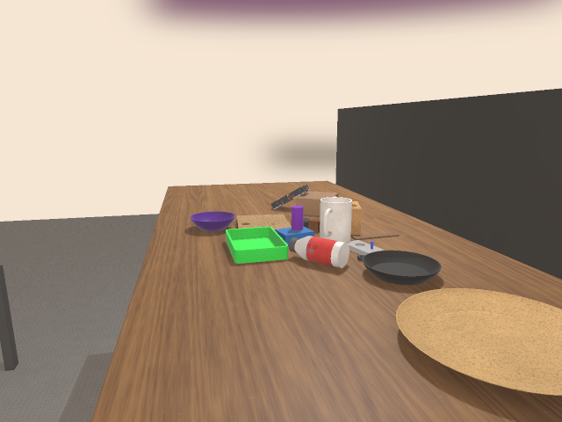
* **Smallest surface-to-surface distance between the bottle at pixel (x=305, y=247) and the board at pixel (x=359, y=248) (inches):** 2.3 inches
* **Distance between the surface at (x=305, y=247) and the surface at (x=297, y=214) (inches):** 6.5 inches
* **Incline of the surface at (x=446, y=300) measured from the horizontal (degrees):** 22°
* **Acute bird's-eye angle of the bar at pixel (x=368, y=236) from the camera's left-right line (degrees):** 17°
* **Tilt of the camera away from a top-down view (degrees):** 77°
